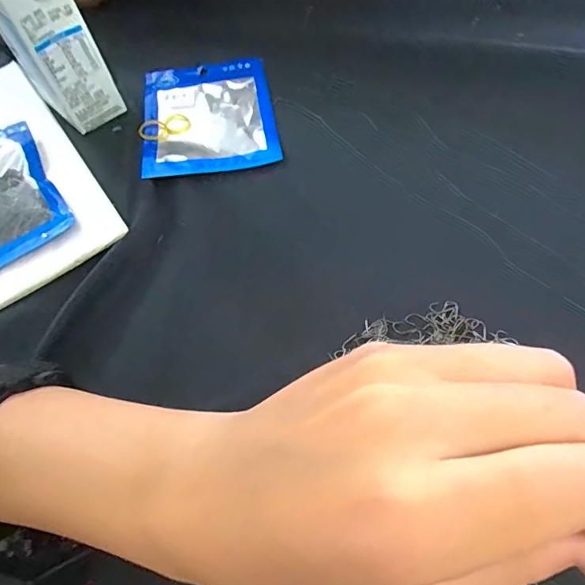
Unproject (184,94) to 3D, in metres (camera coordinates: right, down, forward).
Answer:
(-0.084, -0.157, 0.375)

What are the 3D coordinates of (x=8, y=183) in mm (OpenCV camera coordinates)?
(-188, -72, 318)

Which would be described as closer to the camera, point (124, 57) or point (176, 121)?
point (176, 121)

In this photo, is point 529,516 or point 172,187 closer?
point 529,516

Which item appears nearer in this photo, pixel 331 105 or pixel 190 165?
pixel 190 165

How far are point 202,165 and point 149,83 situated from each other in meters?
0.116

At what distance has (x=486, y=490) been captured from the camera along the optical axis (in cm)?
7.5

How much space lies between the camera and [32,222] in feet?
1.015

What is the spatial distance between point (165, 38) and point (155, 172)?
0.646 feet

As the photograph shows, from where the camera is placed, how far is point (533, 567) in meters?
0.098

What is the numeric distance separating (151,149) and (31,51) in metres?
0.091

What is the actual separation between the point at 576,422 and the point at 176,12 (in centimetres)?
48.9

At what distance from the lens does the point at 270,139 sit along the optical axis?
33.7cm

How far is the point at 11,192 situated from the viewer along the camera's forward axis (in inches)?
12.39

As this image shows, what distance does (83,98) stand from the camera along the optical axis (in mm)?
351

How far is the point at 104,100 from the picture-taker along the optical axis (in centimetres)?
36.4

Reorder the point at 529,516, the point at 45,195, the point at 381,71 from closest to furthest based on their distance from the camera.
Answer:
the point at 529,516
the point at 45,195
the point at 381,71

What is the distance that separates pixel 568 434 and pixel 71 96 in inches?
14.84

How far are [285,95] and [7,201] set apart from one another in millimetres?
210

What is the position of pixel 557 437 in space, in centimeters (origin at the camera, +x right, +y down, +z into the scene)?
(5.5, 3.0, 8.7)

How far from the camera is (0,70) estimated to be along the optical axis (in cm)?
43.6

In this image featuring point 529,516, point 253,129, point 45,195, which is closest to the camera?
point 529,516

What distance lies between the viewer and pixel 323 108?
0.361 m
